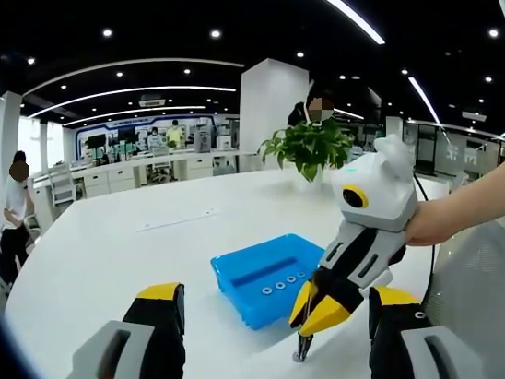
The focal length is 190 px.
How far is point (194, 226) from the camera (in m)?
0.489
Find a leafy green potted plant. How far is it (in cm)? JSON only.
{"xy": [314, 147], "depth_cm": 72.5}
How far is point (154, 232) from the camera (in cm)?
43.1
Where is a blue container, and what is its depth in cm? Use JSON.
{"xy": [261, 277], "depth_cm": 30.6}
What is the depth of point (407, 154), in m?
0.141
